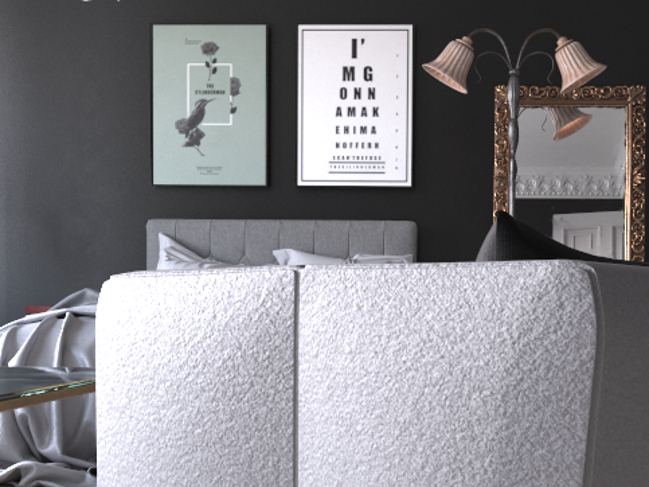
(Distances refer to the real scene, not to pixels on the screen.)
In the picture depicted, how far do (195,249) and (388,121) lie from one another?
1.53 m

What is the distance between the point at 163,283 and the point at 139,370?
11 centimetres

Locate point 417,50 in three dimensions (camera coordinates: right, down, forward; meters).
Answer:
(0.62, -1.27, 8.02)

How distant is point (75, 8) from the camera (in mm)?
8382

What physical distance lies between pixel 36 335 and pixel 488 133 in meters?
3.57

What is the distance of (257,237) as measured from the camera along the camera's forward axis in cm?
795

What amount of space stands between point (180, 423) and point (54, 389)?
1527 millimetres

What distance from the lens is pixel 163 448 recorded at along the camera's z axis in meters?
1.37

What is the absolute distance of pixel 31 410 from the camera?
519cm

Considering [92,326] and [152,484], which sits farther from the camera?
[92,326]

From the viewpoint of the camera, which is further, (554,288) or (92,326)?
(92,326)

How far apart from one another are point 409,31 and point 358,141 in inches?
31.1

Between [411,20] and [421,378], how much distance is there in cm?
713

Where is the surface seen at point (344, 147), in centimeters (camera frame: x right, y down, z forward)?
(14, -63, 801)

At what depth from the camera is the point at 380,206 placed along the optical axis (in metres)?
8.01

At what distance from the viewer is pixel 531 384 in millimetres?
1018

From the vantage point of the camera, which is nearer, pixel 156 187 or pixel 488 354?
pixel 488 354

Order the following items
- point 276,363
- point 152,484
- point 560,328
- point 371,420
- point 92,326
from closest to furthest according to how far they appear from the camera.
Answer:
point 560,328 → point 371,420 → point 276,363 → point 152,484 → point 92,326

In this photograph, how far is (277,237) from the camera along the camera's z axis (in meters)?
7.93

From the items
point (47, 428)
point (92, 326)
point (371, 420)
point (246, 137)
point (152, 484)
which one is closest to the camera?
point (371, 420)

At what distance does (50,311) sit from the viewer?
229 inches

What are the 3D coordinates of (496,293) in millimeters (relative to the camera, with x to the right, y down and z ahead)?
(153, 44, 1054)

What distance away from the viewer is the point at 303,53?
26.5 ft
